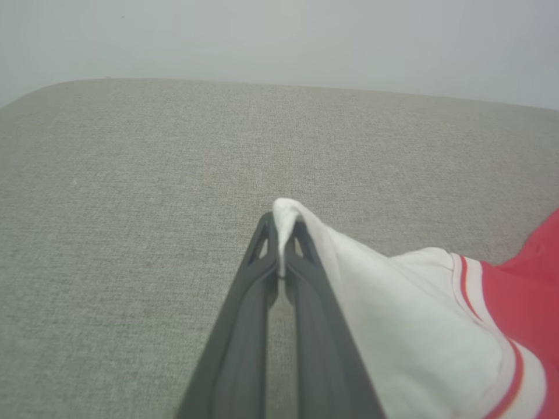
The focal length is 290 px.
distance from camera to the surface at (486, 124)	328mm
pale wall (x, y)	(293, 41)
